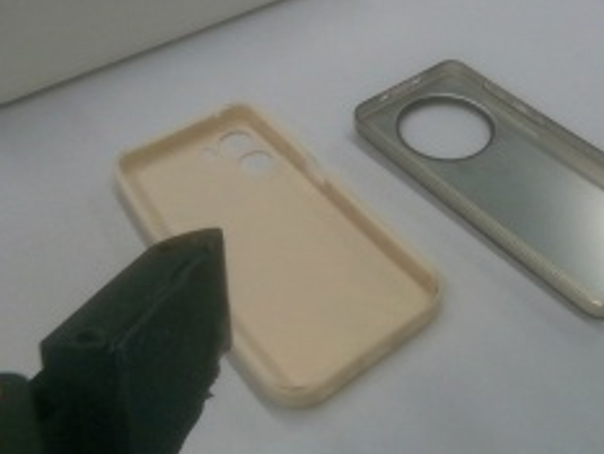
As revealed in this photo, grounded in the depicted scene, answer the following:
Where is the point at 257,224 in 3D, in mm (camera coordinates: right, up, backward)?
(-19, 1, -267)

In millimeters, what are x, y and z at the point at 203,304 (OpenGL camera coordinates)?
(-14, -12, -89)

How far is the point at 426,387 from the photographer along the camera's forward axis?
204mm

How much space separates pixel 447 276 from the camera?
9.26 inches

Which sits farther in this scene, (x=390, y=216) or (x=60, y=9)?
(x=60, y=9)

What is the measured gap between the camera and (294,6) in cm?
39.9

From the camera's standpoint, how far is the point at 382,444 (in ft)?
0.633

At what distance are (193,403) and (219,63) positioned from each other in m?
0.305

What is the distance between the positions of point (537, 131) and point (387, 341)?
15.4 centimetres

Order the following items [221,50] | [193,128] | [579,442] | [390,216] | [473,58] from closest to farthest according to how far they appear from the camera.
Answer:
[579,442] < [390,216] < [193,128] < [473,58] < [221,50]

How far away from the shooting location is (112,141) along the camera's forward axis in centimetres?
32.1

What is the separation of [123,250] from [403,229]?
126 millimetres

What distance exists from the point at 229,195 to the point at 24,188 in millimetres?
104

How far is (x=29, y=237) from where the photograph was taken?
0.280m

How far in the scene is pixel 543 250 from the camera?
0.775 ft

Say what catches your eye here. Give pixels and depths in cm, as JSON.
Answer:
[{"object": "beige case", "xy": [278, 247], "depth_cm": 25.7}, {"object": "grey translucent case", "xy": [522, 182], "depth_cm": 26.4}]

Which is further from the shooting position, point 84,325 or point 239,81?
point 239,81

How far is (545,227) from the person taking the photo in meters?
0.245
